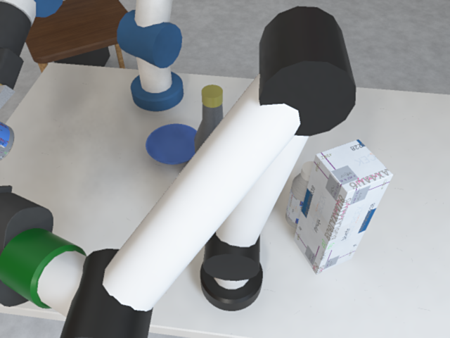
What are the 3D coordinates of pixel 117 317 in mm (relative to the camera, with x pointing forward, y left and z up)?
(320, 86, -119)

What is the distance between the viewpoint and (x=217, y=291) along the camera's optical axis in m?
0.570

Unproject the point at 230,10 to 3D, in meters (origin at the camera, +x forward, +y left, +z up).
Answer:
(2.687, -0.035, 1.066)

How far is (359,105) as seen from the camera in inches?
35.24

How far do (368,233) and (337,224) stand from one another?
185 mm

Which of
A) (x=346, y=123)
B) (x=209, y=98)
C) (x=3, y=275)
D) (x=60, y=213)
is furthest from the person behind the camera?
(x=346, y=123)

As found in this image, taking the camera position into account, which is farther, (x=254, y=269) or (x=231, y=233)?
(x=254, y=269)

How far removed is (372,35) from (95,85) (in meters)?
2.070

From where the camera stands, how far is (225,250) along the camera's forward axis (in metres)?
0.477

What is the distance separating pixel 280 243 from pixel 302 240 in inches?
1.74

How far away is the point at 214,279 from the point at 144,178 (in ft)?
0.859

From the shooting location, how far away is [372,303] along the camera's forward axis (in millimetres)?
595

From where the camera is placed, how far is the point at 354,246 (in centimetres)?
60.9

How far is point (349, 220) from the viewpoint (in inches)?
20.80

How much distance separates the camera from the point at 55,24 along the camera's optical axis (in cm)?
165.6

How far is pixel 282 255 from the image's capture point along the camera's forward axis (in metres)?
0.647

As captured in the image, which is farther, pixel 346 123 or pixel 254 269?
pixel 346 123
